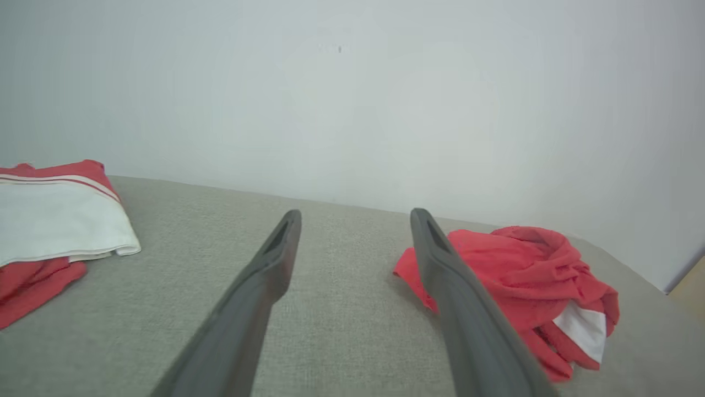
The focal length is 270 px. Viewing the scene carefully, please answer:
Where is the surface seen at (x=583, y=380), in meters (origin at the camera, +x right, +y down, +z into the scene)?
(0.227, 0.168, 0.248)

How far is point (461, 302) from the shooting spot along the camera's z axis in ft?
0.231

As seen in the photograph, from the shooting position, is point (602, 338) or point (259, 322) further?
point (602, 338)

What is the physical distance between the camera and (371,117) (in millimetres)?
574

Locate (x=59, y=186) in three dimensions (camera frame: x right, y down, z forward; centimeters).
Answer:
(-30.9, -2.6, 26.2)

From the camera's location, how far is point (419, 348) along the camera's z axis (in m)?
0.242

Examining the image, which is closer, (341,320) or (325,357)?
(325,357)

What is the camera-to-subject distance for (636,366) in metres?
0.275

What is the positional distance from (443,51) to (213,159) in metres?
0.530

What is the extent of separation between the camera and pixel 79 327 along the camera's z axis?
19.1 cm

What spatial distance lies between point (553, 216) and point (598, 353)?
2.188 ft

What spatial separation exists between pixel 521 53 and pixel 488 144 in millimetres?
199

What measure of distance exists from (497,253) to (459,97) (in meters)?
0.445

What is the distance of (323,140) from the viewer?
1.907 ft

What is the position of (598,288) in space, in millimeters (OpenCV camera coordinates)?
(210, 66, 218)

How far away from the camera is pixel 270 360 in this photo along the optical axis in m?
0.204

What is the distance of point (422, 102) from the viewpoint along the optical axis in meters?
0.573

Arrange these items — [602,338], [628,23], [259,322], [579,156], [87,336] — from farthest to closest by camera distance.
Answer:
[579,156] > [628,23] > [602,338] > [87,336] > [259,322]

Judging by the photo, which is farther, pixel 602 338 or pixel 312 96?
pixel 312 96

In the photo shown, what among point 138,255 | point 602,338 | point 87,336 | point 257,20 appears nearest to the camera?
point 87,336

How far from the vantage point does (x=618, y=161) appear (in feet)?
2.300

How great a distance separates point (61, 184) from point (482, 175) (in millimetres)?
759

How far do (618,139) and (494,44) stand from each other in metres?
0.459
